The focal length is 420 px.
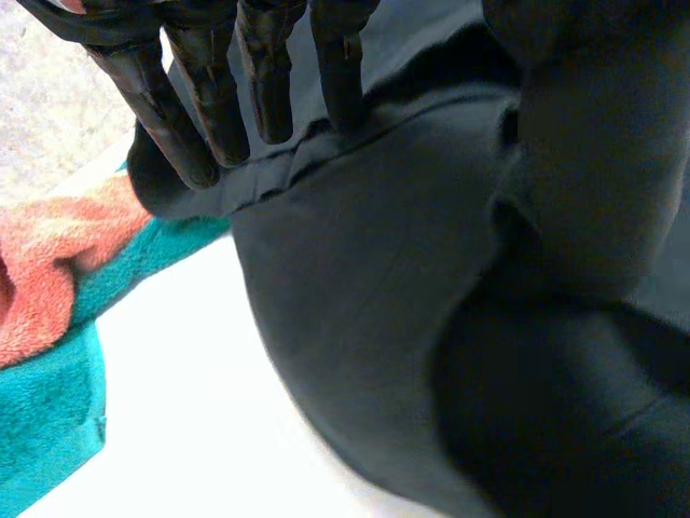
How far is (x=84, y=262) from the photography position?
0.931 ft

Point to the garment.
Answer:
(367, 302)

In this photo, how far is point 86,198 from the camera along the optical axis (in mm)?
315

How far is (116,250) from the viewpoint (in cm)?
29.0

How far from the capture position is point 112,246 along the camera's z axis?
0.946 ft
